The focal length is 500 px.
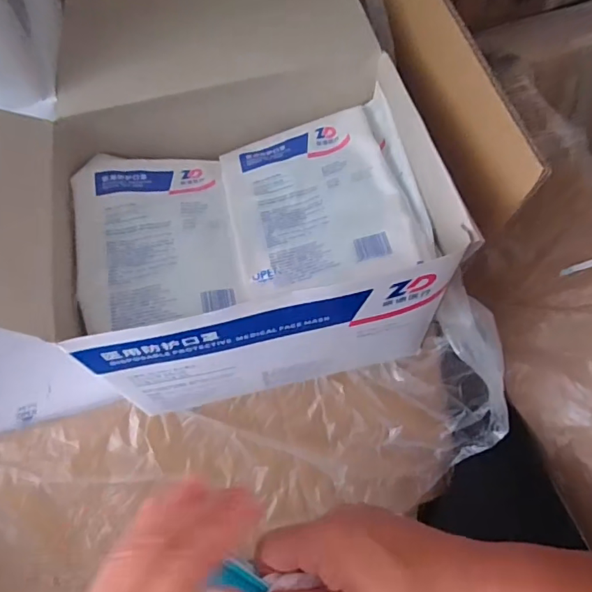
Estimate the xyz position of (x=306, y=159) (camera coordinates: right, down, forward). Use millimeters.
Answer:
(9, -113, 409)

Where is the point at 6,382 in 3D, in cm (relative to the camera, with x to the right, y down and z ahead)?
(-27.8, 8.3, 47.6)

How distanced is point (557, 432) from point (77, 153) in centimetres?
53.8

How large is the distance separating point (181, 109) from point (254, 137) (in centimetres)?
6.5

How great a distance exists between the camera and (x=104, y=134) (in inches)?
15.62

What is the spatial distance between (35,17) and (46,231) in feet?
0.718

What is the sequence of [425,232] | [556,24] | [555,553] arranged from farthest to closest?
1. [556,24]
2. [425,232]
3. [555,553]

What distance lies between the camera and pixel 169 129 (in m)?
0.416

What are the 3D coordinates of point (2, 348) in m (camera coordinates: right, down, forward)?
(-0.284, 0.050, 0.480)

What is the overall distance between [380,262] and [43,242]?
0.222 m

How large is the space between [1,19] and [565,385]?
1.968 feet

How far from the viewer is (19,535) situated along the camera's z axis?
456 mm

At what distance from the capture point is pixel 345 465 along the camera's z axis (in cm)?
49.3

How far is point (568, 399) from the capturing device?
0.529 m

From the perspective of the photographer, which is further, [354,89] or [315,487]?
[315,487]

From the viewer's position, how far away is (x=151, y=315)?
0.346m

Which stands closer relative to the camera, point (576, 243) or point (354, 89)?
point (354, 89)

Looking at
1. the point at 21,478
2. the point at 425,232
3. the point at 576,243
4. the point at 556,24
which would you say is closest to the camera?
the point at 425,232

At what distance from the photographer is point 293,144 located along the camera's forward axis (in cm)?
41.9

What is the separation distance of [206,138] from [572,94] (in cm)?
51.6

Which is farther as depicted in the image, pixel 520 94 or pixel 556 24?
pixel 556 24

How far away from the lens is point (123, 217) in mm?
382

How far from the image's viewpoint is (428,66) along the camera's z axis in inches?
15.21
